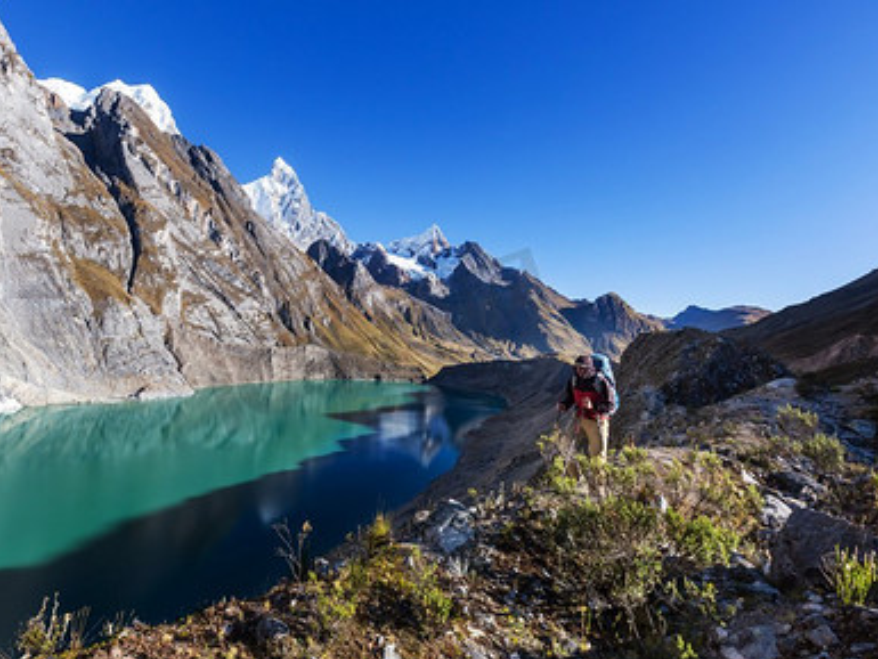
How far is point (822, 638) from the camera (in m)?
3.55
